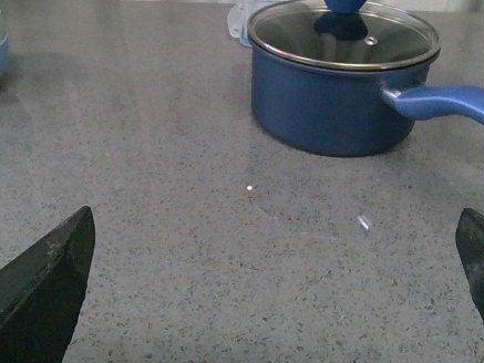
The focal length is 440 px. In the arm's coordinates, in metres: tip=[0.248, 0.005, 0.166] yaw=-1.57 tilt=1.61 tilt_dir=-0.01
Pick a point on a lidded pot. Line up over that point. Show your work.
Lidded pot: at (341, 76)
Going straight down, the gripper lands: below the image
Error right in the image ≈ 0.075 m
Error up in the image ≈ 0.237 m
Image right, in the arm's axes = (cos(yaw), sin(yaw)) = (cos(-1.57), sin(-1.57)) = (0.001, -1.000)
Image up, in the arm's axes = (-sin(yaw), cos(yaw)) = (1.000, 0.001)
Move = error right · image right + error up · image up = 0.075 · (0.001, -1.000) + 0.237 · (1.000, 0.001) = (0.237, -0.075) m
New position = tip + move = (0.248, 0.005) + (0.237, -0.075) = (0.485, -0.070) m
Length of the move = √(0.237² + (-0.075)²) = 0.249 m
Lined up already (within 0.02 m)? 0.249 ≥ 0.02, so no
